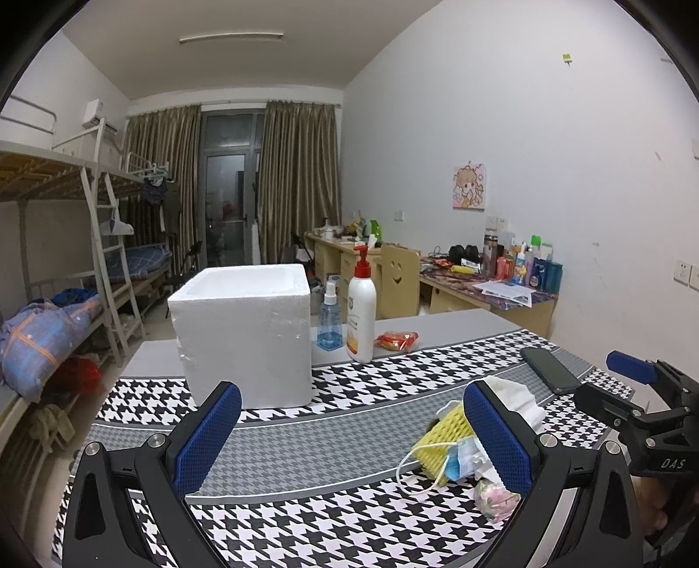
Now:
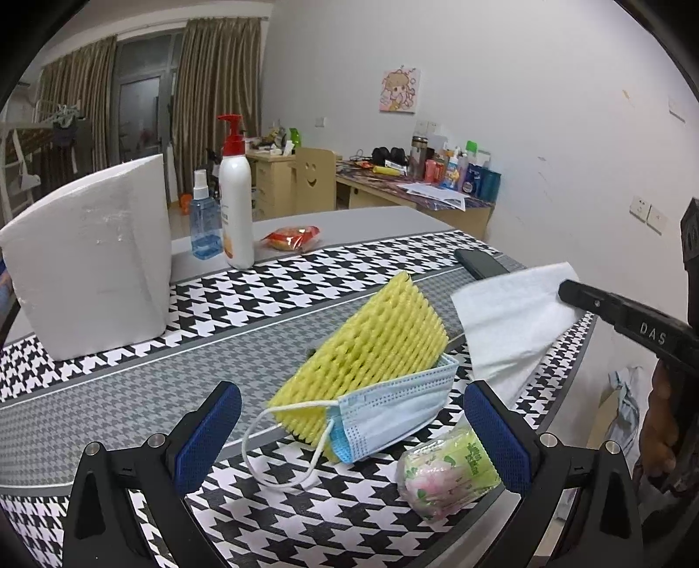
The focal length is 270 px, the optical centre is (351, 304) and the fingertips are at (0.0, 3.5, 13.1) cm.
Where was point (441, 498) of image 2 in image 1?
[500, 505]
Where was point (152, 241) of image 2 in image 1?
[309, 339]
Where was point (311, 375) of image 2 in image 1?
[439, 431]
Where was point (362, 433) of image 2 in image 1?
[466, 461]
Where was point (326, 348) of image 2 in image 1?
[443, 416]
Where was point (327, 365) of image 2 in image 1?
[448, 425]
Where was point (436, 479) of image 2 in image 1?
[498, 491]
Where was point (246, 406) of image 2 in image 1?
[380, 454]
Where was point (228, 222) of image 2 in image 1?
[357, 328]
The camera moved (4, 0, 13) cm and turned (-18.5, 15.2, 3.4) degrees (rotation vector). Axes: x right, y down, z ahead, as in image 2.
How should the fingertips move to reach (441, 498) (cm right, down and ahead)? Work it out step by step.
In image 1: (500, 505)
Lens distortion: too large to triangulate
Depth by eye ≈ 11.8 cm
Right of the camera ≈ 5.1 cm
Down from the camera ≈ 11.1 cm
Offset = (right, down, depth) − fingertips = (5.1, 11.1, 11.8) − (0.0, 3.5, 13.1) = (5.1, 7.6, -1.3) cm
Between the fingers? no
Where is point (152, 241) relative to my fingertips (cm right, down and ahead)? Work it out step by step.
In image 1: (309, 339)
Lens distortion: too large to triangulate
Depth by eye ≈ 20.3 cm
Right of the camera ≈ -19.3 cm
Down from the camera ≈ -6.0 cm
Offset = (right, down, depth) − fingertips = (-19.3, -6.0, 20.3) − (0.0, 3.5, 13.1) = (-19.3, -9.5, 7.2) cm
Between the fingers? no
